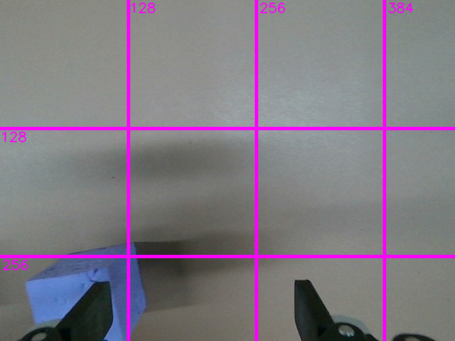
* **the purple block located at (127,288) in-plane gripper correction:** left 6.6 centimeters, then down 4.3 centimeters
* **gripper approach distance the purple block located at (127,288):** 8.1 centimeters
